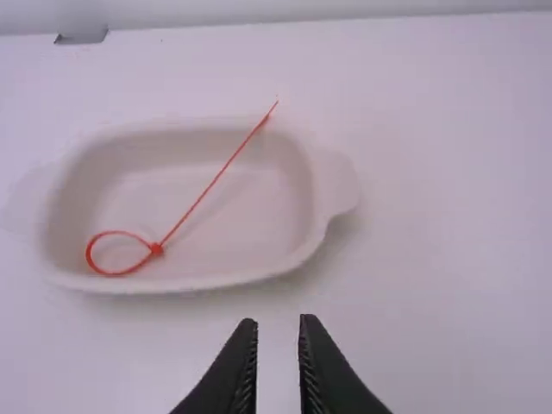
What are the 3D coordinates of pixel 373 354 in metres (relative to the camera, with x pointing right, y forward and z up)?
(0.059, 0.207, -0.088)

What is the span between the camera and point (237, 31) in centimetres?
44.3

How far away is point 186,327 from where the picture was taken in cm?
21.9

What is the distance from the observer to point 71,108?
35.5 cm

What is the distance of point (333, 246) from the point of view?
0.823 ft

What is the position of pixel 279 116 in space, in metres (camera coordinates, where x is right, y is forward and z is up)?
(0.002, 0.339, 0.094)

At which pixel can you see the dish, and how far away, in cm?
(335, 185), 23.4 cm

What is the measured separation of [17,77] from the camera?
393mm

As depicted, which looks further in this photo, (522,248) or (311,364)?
(522,248)

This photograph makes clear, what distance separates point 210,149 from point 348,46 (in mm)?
245

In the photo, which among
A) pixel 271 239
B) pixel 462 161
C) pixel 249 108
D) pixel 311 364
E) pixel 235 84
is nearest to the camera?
pixel 311 364

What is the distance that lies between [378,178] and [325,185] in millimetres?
77

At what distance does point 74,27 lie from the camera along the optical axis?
1.529 feet

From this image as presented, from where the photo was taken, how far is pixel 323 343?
7.4 centimetres

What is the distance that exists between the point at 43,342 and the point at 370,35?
1.513 feet

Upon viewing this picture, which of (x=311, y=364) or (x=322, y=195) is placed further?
(x=322, y=195)

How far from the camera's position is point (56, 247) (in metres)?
0.221

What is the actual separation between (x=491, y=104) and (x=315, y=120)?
0.183m
